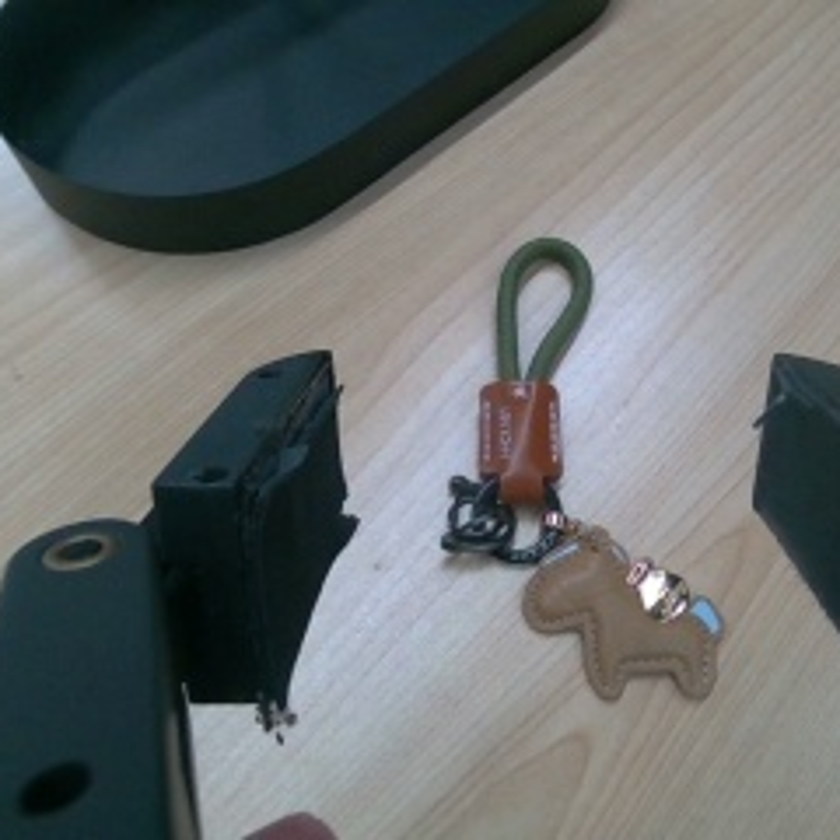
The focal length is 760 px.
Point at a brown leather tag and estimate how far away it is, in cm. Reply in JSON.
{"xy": [523, 460], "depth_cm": 23.0}
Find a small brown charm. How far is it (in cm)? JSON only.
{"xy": [600, 593], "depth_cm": 21.9}
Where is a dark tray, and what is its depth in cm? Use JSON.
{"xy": [197, 117], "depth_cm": 30.7}
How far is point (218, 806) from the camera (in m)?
0.195
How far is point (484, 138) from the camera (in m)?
0.307
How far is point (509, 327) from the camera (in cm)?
25.9
